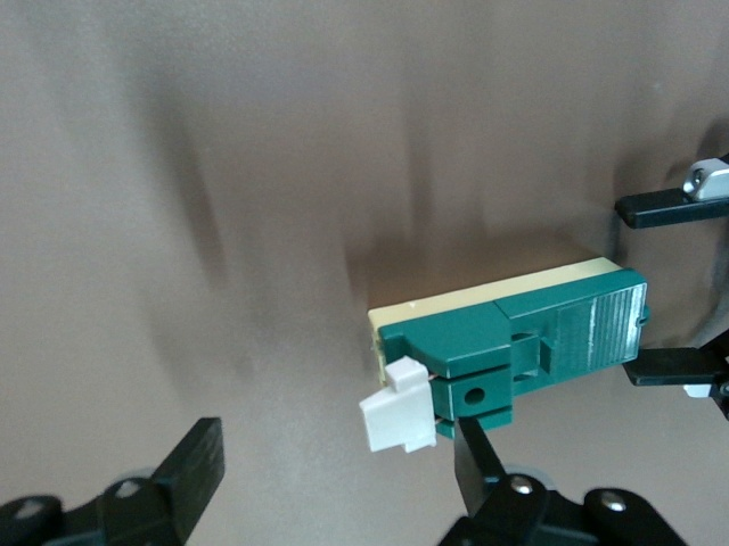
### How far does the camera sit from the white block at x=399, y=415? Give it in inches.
Around 6.4 in.

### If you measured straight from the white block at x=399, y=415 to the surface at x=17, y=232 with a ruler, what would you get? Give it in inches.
Around 6.1 in.

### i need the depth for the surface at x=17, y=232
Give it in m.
Around 0.159 m.

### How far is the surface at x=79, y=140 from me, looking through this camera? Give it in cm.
Around 15.1 cm.

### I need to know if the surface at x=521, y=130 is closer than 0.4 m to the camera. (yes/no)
Yes.

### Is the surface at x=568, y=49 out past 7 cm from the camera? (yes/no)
Yes.

